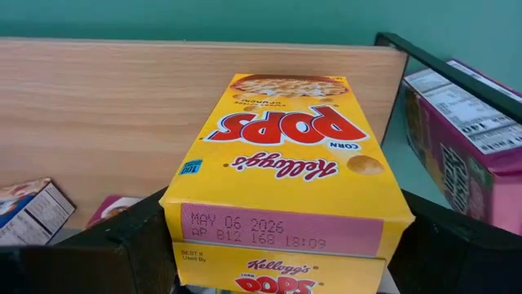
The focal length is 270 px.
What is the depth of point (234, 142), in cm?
10.6
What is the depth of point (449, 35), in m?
0.207
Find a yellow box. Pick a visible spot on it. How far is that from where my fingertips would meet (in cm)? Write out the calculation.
Where the fingertips would meet: at (286, 193), depth ≈ 10.9 cm
Yellow box: at (283, 187), depth ≈ 8.4 cm
Ahead = object depth - fingertip depth = 8.4 - 10.9 = -2.5 cm
Right of the fingertips ≈ -0.3 cm
Down from the fingertips ≈ -0.6 cm
Distance = √(ahead² + right² + down²) = √((-2.5)² + (-0.3)² + (-0.6)²) = 2.6 cm
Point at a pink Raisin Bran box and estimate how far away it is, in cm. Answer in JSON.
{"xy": [465, 138], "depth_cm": 14.1}
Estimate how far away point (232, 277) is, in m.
0.089
